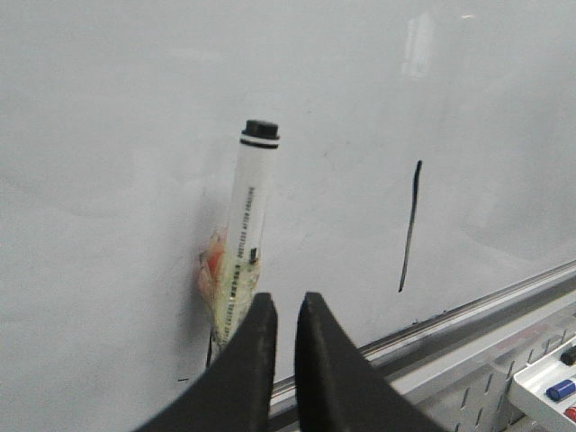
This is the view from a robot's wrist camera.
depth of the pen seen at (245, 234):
0.180 meters
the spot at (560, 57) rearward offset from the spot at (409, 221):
0.059 meters
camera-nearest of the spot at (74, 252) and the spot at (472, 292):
the spot at (74, 252)
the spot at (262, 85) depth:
0.185 meters
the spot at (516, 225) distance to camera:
0.365 meters
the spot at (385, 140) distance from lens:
0.239 meters
